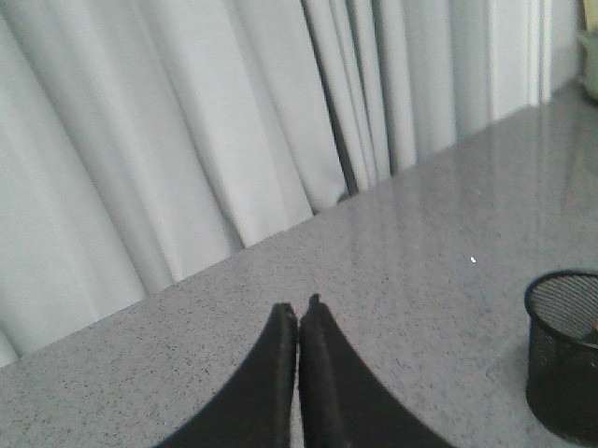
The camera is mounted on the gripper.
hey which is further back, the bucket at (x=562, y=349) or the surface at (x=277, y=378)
bucket at (x=562, y=349)

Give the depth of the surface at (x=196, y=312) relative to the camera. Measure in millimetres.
570

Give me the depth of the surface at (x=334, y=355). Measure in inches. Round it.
3

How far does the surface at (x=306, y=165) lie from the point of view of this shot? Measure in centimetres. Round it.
77

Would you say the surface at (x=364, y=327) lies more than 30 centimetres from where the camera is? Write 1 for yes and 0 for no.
1

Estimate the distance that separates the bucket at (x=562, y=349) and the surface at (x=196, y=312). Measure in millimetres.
399

